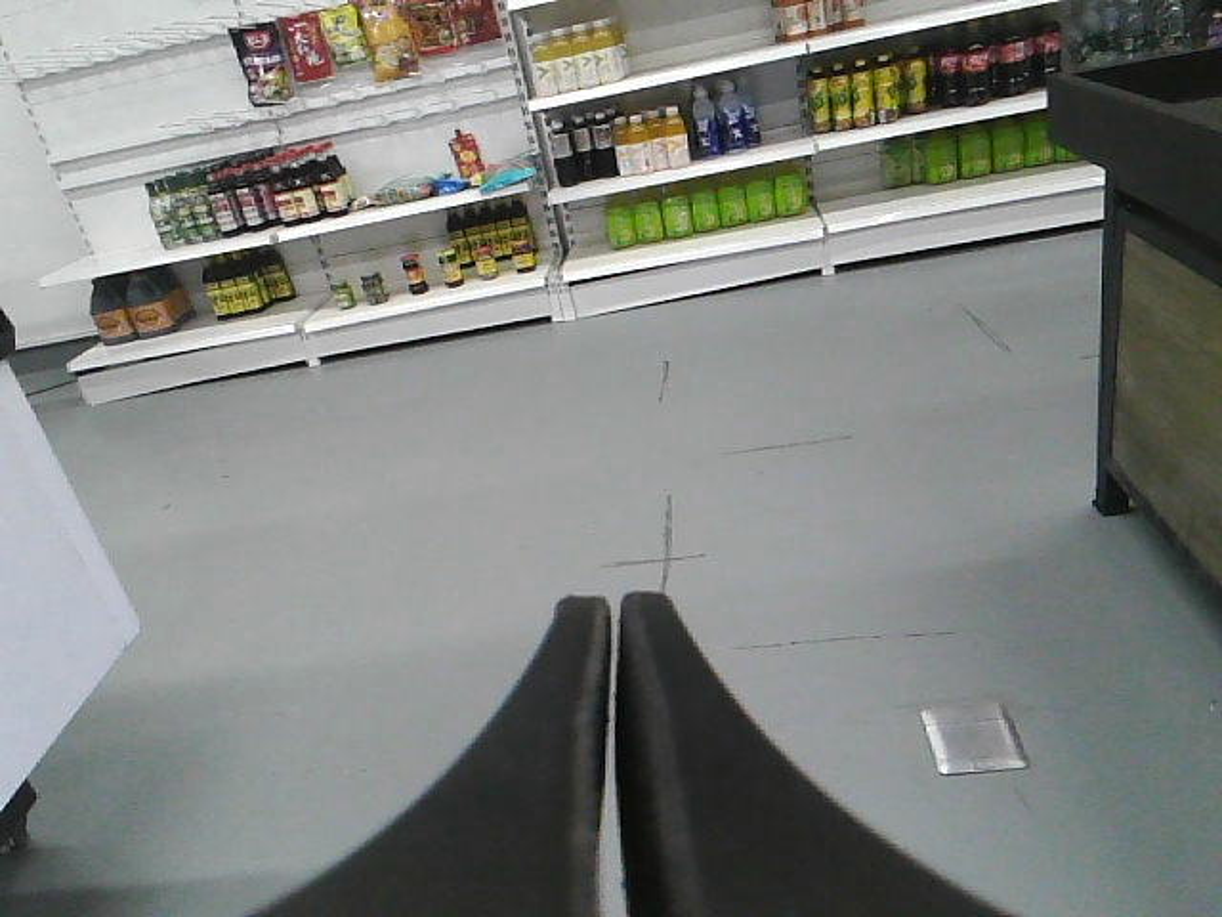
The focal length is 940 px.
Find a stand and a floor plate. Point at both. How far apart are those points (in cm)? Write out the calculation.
Stand: at (1165, 383), depth: about 137.0 cm
Floor plate: at (974, 738), depth: about 129.3 cm
Offset across the image: about 57.6 cm
Depth offset = 137.0 - 129.3 = 7.7 cm
Total distance = sqrt(offset across the image^2 + depth offset^2) = sqrt(57.6^2 + 7.7^2) = 58.1 cm
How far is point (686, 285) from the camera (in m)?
3.22
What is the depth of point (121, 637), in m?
1.31
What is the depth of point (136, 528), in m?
2.45
